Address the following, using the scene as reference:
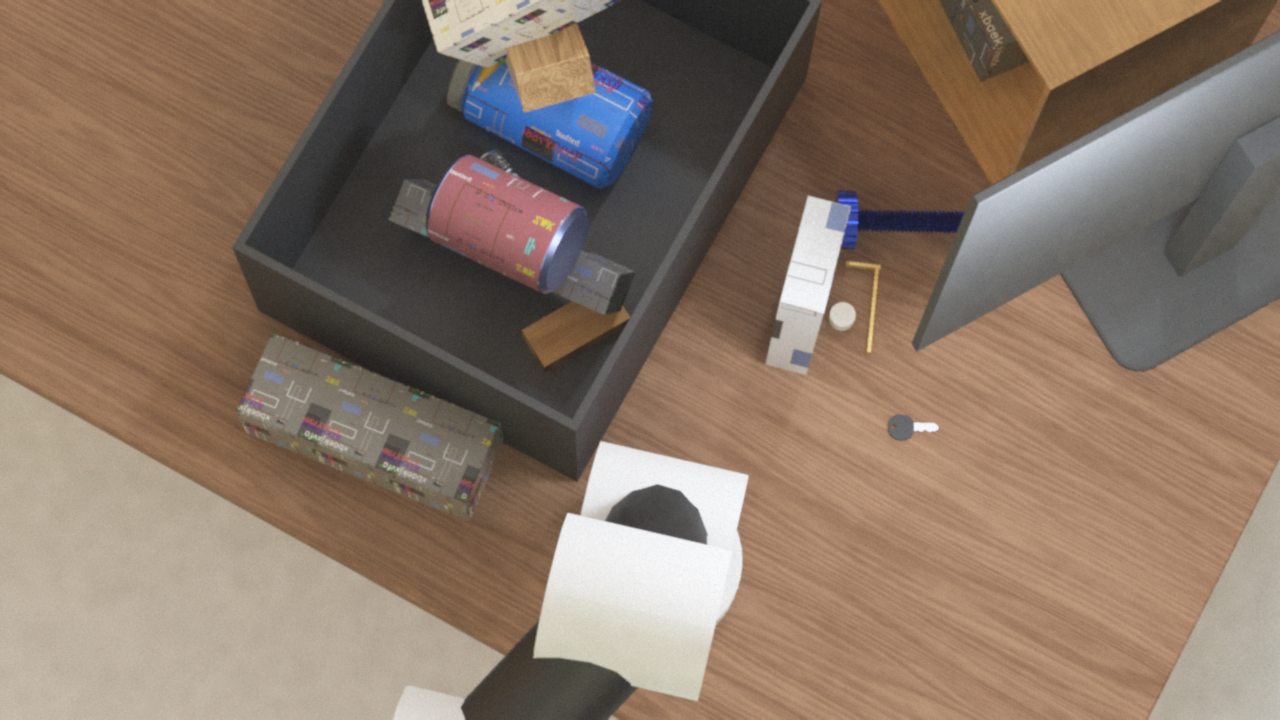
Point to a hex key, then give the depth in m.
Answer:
(873, 298), 2.255 m

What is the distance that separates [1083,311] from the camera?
225.7 cm

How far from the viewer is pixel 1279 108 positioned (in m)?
1.991

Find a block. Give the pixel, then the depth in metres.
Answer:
(570, 333), 2.226 metres

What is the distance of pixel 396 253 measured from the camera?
226.1 cm

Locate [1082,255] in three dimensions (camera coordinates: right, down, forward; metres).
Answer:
(0.340, -0.080, 2.101)

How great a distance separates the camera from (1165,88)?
222.0 centimetres

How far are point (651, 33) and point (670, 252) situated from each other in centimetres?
30.0

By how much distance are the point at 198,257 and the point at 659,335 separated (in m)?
0.387

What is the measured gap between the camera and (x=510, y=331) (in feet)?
7.363

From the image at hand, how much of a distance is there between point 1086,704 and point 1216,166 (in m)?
0.442

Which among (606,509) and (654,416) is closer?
(606,509)

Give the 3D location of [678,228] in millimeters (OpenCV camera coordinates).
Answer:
(32, -109, 2270)

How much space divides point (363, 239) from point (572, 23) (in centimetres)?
26.8

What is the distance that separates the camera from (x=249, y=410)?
7.061 ft

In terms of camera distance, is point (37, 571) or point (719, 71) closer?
point (719, 71)

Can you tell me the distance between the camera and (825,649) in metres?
2.181

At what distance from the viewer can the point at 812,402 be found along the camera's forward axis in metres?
2.235

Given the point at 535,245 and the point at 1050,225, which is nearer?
the point at 1050,225
